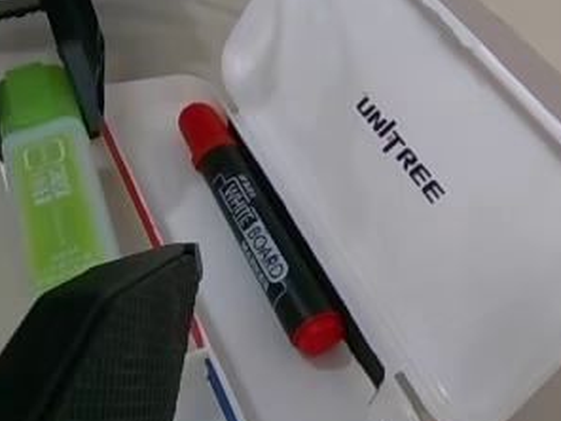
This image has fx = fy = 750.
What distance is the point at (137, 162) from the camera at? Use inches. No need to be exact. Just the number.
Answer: 12
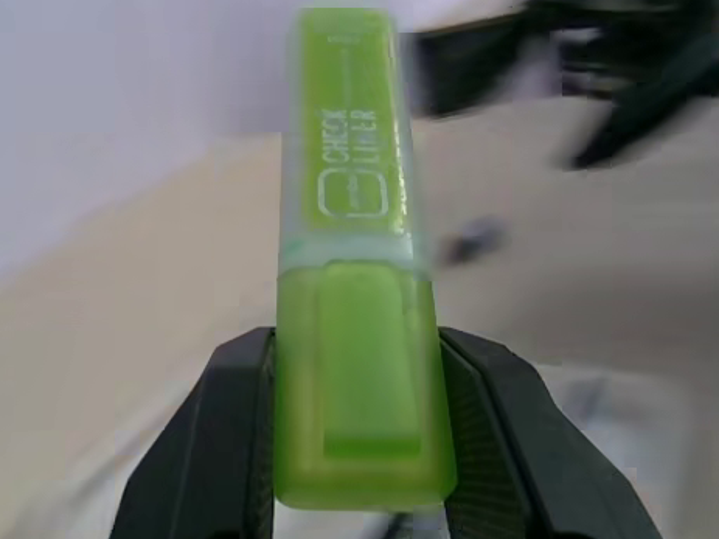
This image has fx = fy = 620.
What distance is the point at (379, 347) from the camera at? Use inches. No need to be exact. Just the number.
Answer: 3
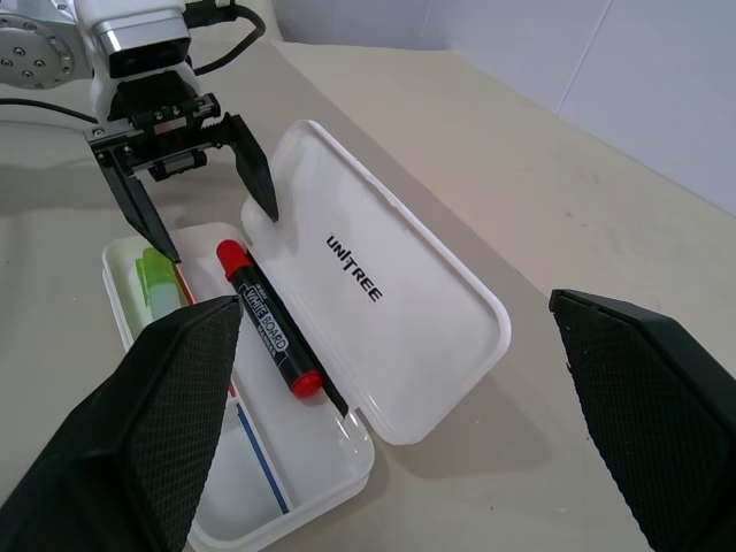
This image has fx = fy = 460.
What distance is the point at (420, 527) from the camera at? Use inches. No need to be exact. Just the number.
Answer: 8
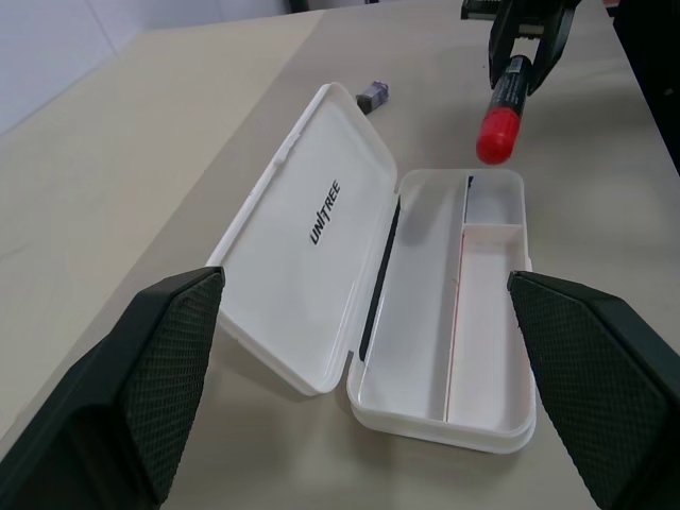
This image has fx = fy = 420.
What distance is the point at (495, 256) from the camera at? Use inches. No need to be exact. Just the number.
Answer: 10
